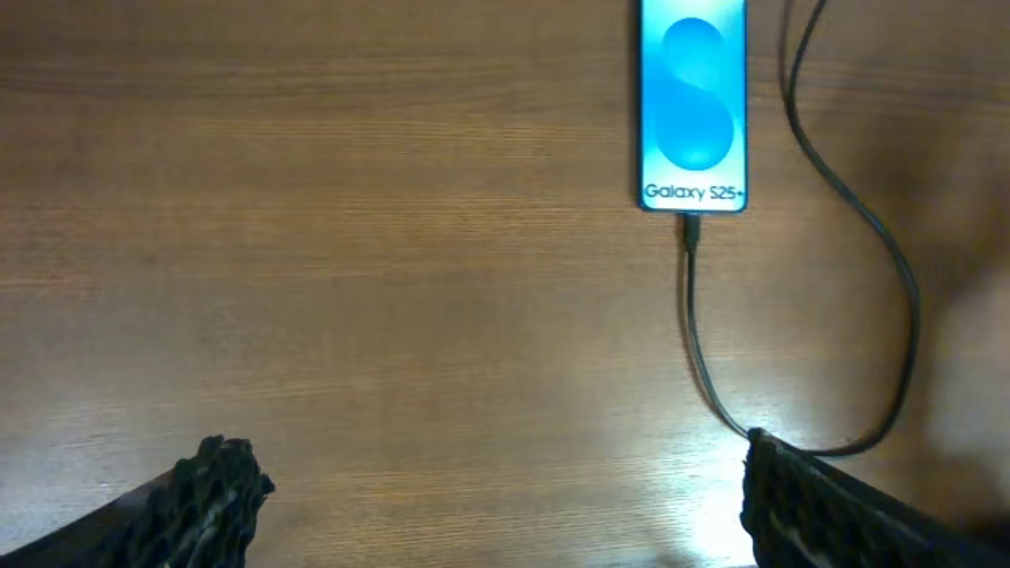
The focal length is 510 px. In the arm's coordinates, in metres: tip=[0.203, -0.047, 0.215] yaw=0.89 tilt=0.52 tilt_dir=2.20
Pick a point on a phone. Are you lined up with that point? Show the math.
Phone: pixel (692, 48)
Spot straight below the gripper: (449, 353)
Gap right in the image ~ 0.155 m
Gap up in the image ~ 0.201 m
Image right, in the arm's axes = (cos(yaw), sin(yaw)) = (cos(0.89), sin(0.89)) = (0.629, 0.777)
Image up, in the arm's axes = (-sin(yaw), cos(yaw)) = (-0.777, 0.629)
Move = gap right * image right + gap up * image up = 0.155 * (0.629, 0.777) + 0.201 * (-0.777, 0.629) = (-0.059, 0.247) m
New position = tip + move = (0.203, -0.047) + (-0.059, 0.247) = (0.144, 0.200) m
Distance to move = sqrt((-0.059)**2 + 0.247**2) = 0.254 m
Lined up (within 0.02 m)? 0.254 >= 0.02, so no
